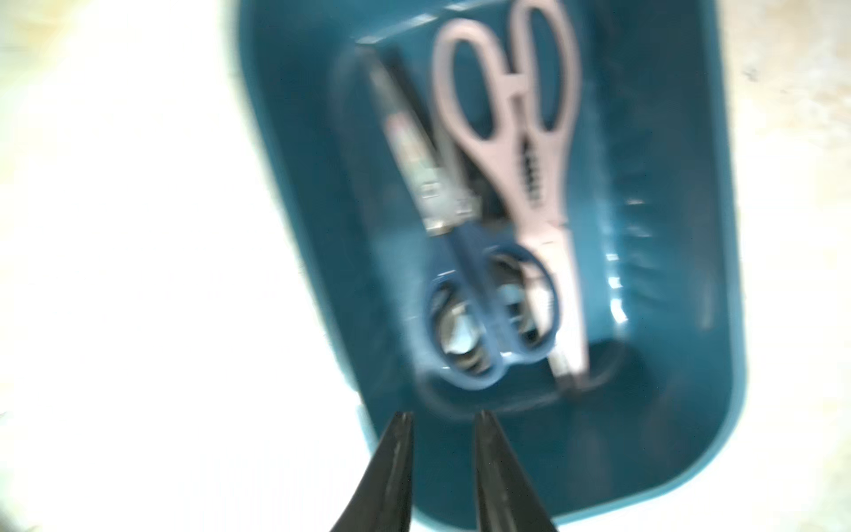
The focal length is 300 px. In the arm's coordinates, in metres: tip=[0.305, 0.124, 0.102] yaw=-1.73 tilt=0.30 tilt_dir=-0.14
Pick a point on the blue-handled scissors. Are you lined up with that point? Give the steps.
Blue-handled scissors: at (488, 318)
Going straight down, the gripper lands at: (437, 336)
Offset right in the picture ≈ 0.026 m
Offset up in the picture ≈ 0.013 m
Picture right, in the arm's axes = (cos(yaw), sin(yaw)) = (cos(-1.73), sin(-1.73)) = (-0.159, -0.987)
Picture up, in the arm's axes = (-sin(yaw), cos(yaw)) = (0.987, -0.159)
Move = offset right · picture right + offset up · picture up = 0.026 · (-0.159, -0.987) + 0.013 · (0.987, -0.159) = (0.009, -0.028) m
New position = tip + move = (0.305, 0.124) + (0.009, -0.028) = (0.314, 0.096) m
Length of the move = √(0.009² + (-0.028)²) = 0.029 m
Lined up (within 0.02 m)? 0.029 ≥ 0.02, so no
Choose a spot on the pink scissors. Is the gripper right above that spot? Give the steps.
Pink scissors: at (519, 185)
Going straight down, the gripper lands at: (437, 336)
Offset right in the picture ≈ 0.041 m
Offset up in the picture ≈ 0.077 m
Picture right, in the arm's axes = (cos(yaw), sin(yaw)) = (cos(-1.73), sin(-1.73)) = (-0.159, -0.987)
Picture up, in the arm's axes = (-sin(yaw), cos(yaw)) = (0.987, -0.159)
Move = offset right · picture right + offset up · picture up = 0.041 · (-0.159, -0.987) + 0.077 · (0.987, -0.159) = (0.069, -0.053) m
New position = tip + move = (0.305, 0.124) + (0.069, -0.053) = (0.374, 0.071) m
Length of the move = √(0.069² + (-0.053)²) = 0.087 m
Lined up (within 0.02 m)? 0.087 ≥ 0.02, so no
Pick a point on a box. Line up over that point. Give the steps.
Box: at (690, 322)
Going straight down, the gripper lands at: (437, 336)
Offset right in the picture ≈ 0.120 m
Offset up in the picture ≈ 0.015 m
Picture right, in the arm's axes = (cos(yaw), sin(yaw)) = (cos(-1.73), sin(-1.73)) = (-0.159, -0.987)
Picture up, in the arm's axes = (-sin(yaw), cos(yaw)) = (0.987, -0.159)
Move = offset right · picture right + offset up · picture up = 0.120 · (-0.159, -0.987) + 0.015 · (0.987, -0.159) = (-0.004, -0.121) m
New position = tip + move = (0.305, 0.124) + (-0.004, -0.121) = (0.301, 0.003) m
Length of the move = √((-0.004)² + (-0.121)²) = 0.121 m
Lined up to begin with (within 0.02 m)? 0.121 ≥ 0.02, so no
